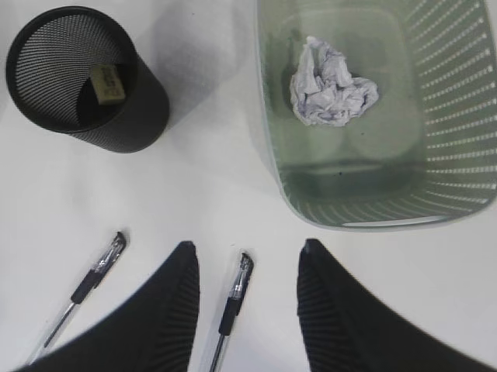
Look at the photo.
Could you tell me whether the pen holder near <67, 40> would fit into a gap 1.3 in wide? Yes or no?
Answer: No
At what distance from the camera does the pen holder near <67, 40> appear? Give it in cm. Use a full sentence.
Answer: The camera is separated from the pen holder near <67, 40> by 27.3 cm.
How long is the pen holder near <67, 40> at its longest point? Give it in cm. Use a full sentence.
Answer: Based on the photo, the length of the pen holder near <67, 40> is estimated at 11.8 cm.
